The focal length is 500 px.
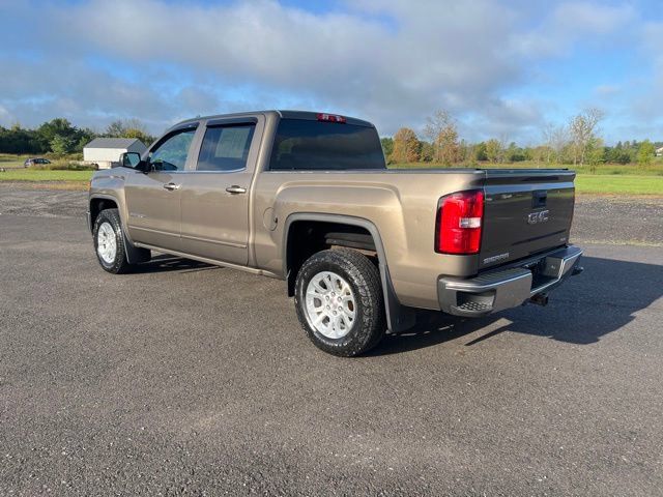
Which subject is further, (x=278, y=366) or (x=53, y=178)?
(x=53, y=178)

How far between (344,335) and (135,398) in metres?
1.57

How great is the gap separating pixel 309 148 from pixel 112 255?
3.36 m

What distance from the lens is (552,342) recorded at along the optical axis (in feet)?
14.3

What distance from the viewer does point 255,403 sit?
10.5ft

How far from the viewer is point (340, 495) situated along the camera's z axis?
236 cm

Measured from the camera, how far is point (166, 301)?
17.8 ft

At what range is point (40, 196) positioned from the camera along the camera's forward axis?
2073 cm

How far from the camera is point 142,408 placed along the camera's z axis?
312 centimetres

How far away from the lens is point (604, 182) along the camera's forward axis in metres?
38.0

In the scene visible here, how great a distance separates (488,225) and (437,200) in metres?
0.42

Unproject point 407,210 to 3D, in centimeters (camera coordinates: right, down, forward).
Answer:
(52, -26, 340)

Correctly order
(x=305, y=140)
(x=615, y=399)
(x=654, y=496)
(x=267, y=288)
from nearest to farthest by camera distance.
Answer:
1. (x=654, y=496)
2. (x=615, y=399)
3. (x=305, y=140)
4. (x=267, y=288)

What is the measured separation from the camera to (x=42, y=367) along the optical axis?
3719 millimetres

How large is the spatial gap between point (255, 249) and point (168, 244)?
1.59 meters

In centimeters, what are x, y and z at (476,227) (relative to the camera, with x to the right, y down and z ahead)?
(95, -14, 325)

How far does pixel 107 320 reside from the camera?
15.7 ft

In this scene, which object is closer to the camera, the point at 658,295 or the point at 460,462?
the point at 460,462

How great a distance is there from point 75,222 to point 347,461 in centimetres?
1167

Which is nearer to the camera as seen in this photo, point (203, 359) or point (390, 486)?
point (390, 486)

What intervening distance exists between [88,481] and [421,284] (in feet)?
7.41

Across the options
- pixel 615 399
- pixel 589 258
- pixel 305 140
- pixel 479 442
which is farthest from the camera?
pixel 589 258

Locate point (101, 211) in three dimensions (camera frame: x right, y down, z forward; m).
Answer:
(-3.19, -0.51, 6.86)
